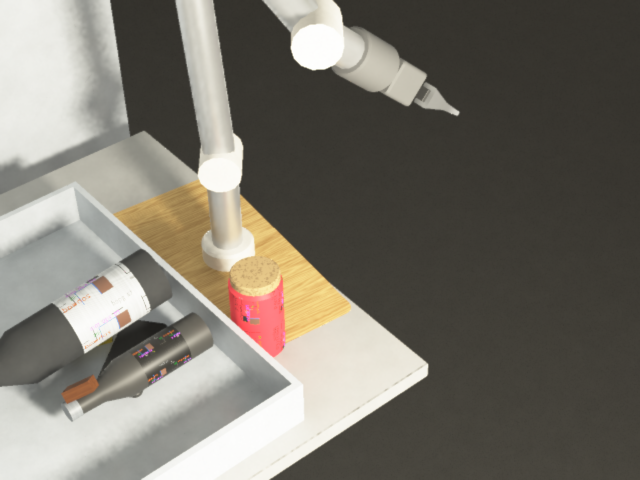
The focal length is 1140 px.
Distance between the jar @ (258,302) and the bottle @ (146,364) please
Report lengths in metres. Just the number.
0.18
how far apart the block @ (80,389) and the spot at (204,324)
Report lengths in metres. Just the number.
0.21
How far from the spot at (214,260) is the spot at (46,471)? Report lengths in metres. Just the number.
0.45
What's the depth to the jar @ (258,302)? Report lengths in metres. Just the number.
1.61
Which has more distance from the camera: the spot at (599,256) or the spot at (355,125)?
spot at (355,125)
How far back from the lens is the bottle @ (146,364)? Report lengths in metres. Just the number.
1.61
